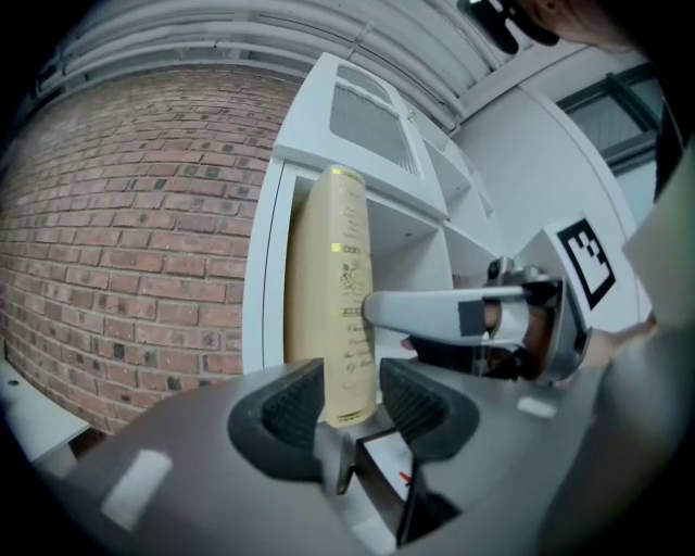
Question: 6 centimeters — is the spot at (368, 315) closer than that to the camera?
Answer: no

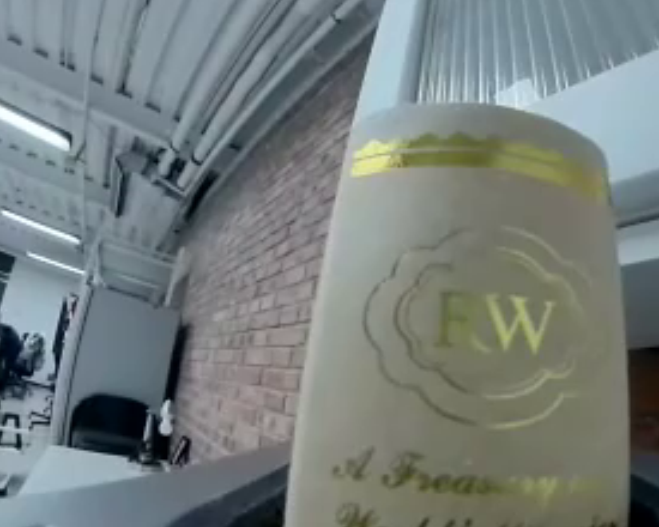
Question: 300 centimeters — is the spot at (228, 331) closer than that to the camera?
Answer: yes

